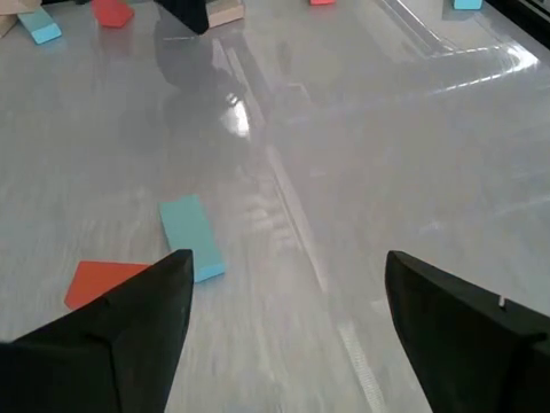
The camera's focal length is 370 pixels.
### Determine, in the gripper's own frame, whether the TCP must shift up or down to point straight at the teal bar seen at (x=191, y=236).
down

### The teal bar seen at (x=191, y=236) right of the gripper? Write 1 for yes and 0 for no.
0

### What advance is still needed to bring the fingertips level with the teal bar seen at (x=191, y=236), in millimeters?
132

